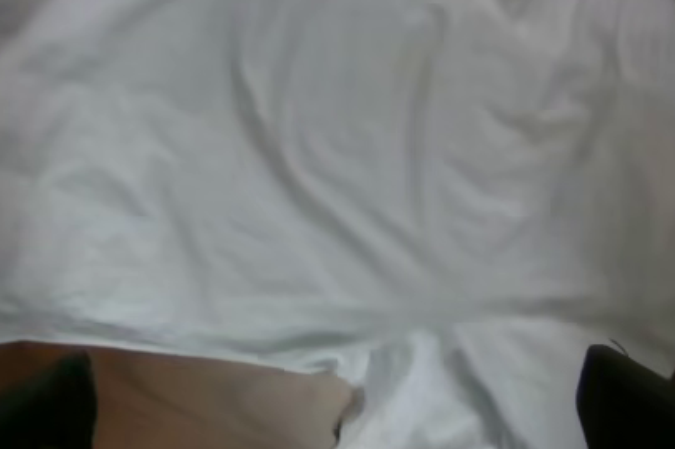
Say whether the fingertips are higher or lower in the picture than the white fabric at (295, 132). lower
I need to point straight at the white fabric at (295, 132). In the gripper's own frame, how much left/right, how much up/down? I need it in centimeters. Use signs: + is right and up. (-2.8, -4.6)
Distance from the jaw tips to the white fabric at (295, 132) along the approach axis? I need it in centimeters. 28.7
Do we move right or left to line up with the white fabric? left
